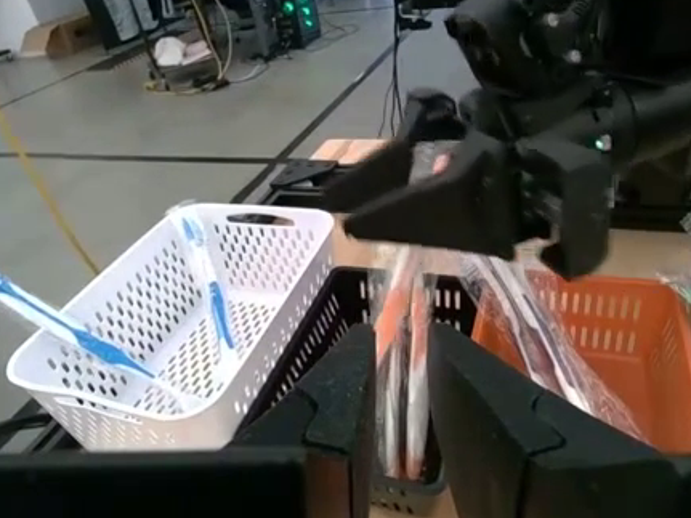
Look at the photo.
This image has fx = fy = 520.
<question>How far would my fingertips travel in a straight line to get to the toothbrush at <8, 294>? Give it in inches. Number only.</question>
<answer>11.8</answer>
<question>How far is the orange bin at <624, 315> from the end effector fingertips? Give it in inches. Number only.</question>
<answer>10.4</answer>
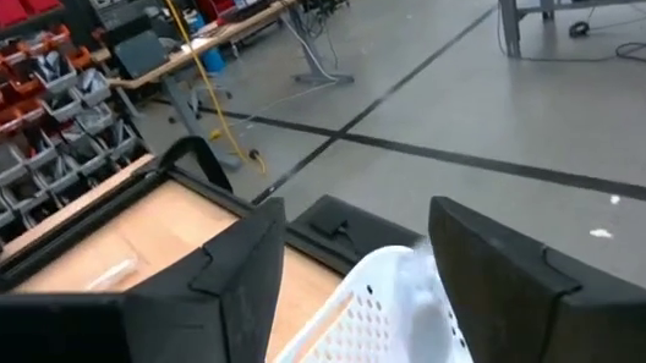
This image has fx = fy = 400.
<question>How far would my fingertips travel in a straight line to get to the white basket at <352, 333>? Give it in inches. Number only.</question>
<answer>7.2</answer>
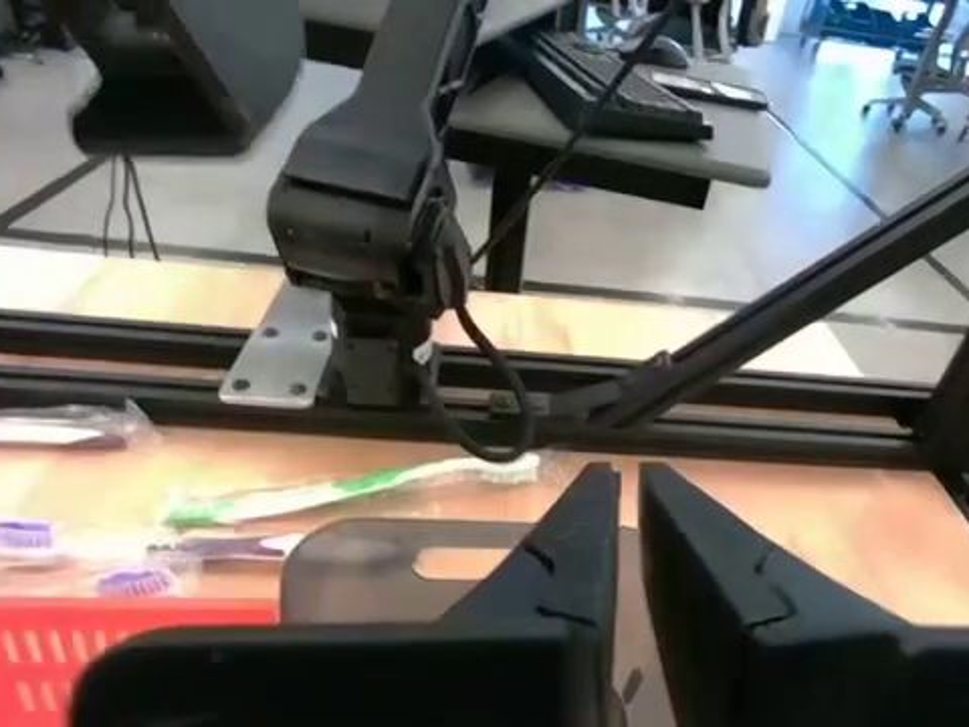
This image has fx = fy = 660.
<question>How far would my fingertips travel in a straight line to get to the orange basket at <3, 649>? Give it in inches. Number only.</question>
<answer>9.2</answer>
